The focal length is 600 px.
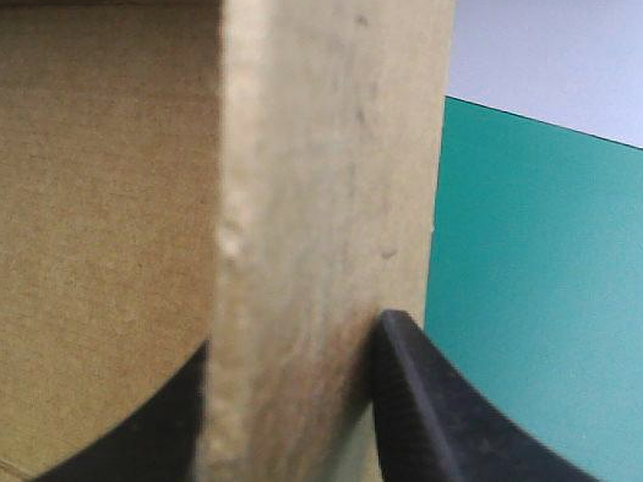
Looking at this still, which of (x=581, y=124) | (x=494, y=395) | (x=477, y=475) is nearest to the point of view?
(x=477, y=475)

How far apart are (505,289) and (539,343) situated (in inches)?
2.07

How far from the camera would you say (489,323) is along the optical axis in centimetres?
49.8

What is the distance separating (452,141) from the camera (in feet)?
2.029

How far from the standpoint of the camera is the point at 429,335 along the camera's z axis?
0.508 metres

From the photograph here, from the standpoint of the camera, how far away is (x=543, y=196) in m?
0.548

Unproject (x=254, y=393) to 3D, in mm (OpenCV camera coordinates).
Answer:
(-8, 17, 70)

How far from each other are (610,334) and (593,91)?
1223mm

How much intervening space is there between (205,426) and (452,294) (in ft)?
1.540

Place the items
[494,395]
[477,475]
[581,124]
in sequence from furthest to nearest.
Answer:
1. [581,124]
2. [494,395]
3. [477,475]

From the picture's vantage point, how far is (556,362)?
1.523 ft

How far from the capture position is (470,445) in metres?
0.077

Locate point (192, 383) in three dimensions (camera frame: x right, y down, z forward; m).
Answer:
(-0.019, 0.021, 0.090)

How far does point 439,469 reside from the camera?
73 millimetres

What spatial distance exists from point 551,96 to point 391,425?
1597 millimetres

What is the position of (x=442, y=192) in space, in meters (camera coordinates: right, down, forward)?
(0.117, -0.047, 0.586)

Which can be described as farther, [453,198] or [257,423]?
[453,198]

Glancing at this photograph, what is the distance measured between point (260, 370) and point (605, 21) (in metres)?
1.845

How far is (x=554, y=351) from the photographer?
46.9 centimetres

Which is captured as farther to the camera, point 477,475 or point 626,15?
point 626,15

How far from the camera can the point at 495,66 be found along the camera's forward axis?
1668mm

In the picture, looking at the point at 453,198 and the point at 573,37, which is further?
the point at 573,37

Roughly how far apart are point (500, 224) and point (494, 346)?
0.384 ft
